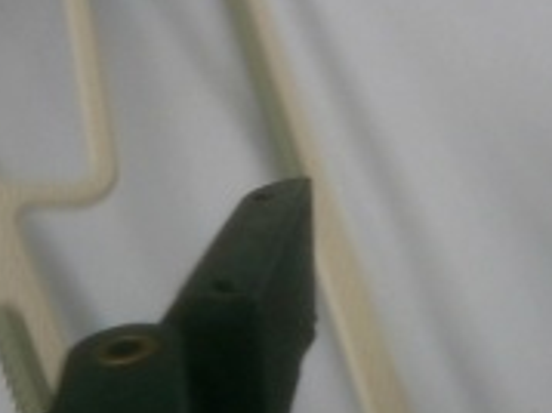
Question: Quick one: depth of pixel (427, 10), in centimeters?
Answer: Maybe 23.6 centimeters.

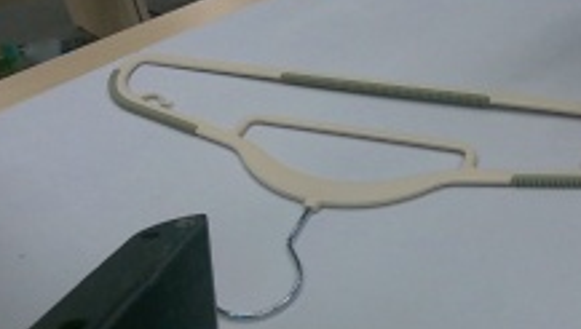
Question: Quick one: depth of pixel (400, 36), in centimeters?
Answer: Maybe 46.6 centimeters.

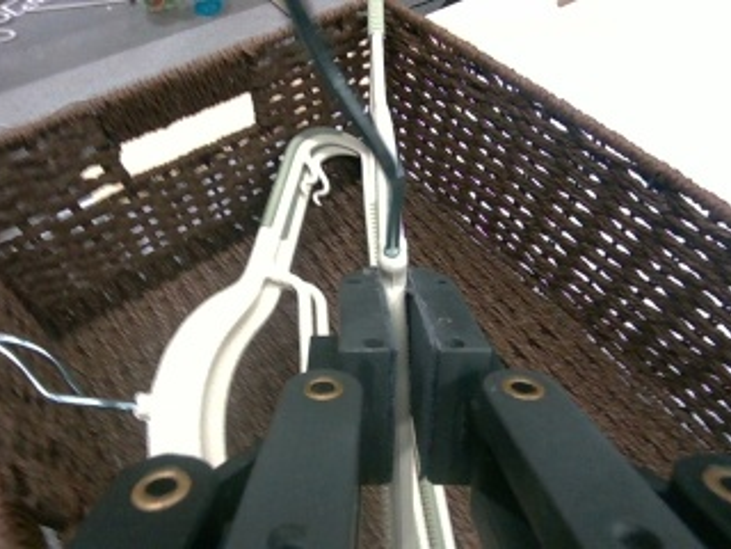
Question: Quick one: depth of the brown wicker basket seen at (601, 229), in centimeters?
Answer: Maybe 24.7 centimeters.

